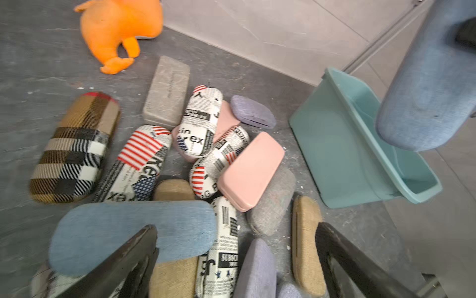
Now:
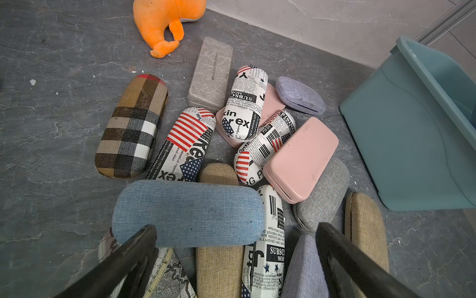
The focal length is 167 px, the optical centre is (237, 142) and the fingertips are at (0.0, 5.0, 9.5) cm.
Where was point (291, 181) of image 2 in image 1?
[242, 192]
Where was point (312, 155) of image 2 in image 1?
[261, 166]
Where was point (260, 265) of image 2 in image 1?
[212, 273]
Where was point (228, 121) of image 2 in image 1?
[182, 139]
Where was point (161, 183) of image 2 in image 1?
[108, 205]
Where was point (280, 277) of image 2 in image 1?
[231, 281]
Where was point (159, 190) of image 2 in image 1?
[107, 212]
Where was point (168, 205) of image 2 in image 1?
[116, 227]
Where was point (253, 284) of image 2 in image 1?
[205, 292]
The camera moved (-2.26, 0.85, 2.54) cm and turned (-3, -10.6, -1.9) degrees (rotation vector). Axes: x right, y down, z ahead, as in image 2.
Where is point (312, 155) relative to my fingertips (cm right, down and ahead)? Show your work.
Match in image 1: (261, 166)
Lens distortion: small
Without the rotation = (261, 166) rotated by (3, 10.6, 1.9) degrees = (293, 159)
Parallax in x = 293 - 312 = -19 px
Pixels from centre = 293 - 237 = 56 px
Depth = (focal length * move right - pixels from centre * move ahead) / parallax = (167 * (-2.26) - 56 * 2.54) / (-19) = (-377.42 - 142.24) / (-19) = -519.66 / (-19) = 27.4 cm
Right of the camera ≈ 12.4 cm
Down from the camera ≈ 1.9 cm
From the fingertips = (right, down, depth) - fingertips = (12.4, 1.9, 27.4) - (0.0, 5.0, 9.5) = (12.4, -3.1, 17.9) cm
If I closed now, would that point be between the fingertips? no
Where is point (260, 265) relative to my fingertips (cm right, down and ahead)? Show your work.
Match in image 1: (212, 273)
Lens distortion: small
Without the rotation = (212, 273) rotated by (3, 10.6, 1.9) degrees = (239, 258)
Parallax in x = 239 - 260 = -21 px
Pixels from centre = 239 - 237 = 2 px
Depth = (focal length * move right - pixels from centre * move ahead) / parallax = (167 * (-2.26) - 2 * 2.54) / (-21) = (-377.42 - 5.08) / (-21) = -382.5 / (-21) = 18.2 cm
Right of the camera ≈ 2.6 cm
Down from the camera ≈ 12.6 cm
From the fingertips = (right, down, depth) - fingertips = (2.6, 12.6, 18.2) - (0.0, 5.0, 9.5) = (2.6, 7.6, 8.7) cm
If I closed now, would that point be between the fingertips? no
